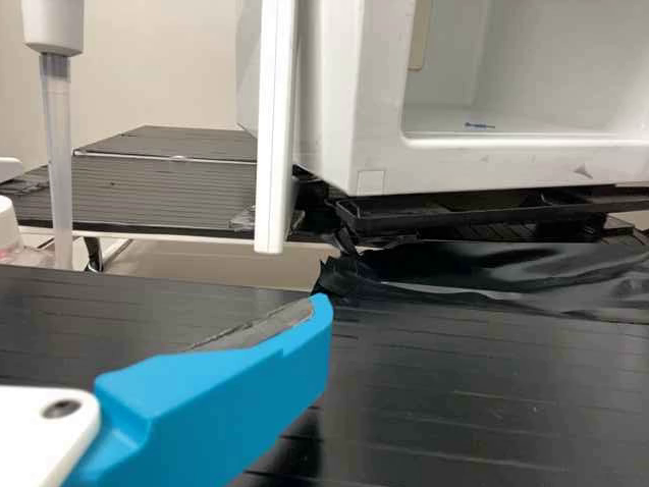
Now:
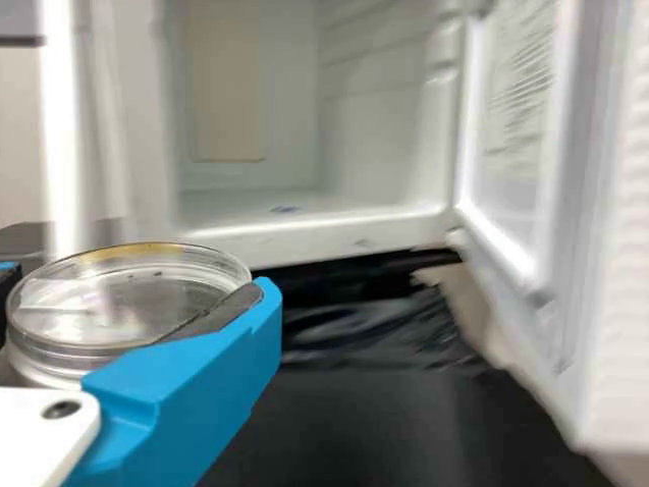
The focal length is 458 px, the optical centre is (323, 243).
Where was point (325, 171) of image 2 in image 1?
[489, 93]
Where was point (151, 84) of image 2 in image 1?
out of view
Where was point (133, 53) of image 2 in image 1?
out of view
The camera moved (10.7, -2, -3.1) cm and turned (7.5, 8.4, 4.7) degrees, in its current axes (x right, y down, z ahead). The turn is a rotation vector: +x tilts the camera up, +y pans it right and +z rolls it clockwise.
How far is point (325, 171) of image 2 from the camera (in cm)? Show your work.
In image 1: (489, 93)
Lens distortion: small
Without the rotation = (489, 93) rotated by (-7.5, -8.4, -4.7) degrees = (403, 152)
Shift in x = 403 - 325 = 78 px
Pixels from centre = 403 - 323 = 80 px
Depth = (focal length * move right - pixels from centre * move ahead) / shift = (458 * 10.7 - 80 * (-3.1)) / 78 = (4900.6 - (-248)) / 78 = 5148.6 / 78 = 66.0 cm
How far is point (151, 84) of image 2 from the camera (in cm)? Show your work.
In image 1: out of view, so can't triangulate
Estimated depth: about 30.2 cm
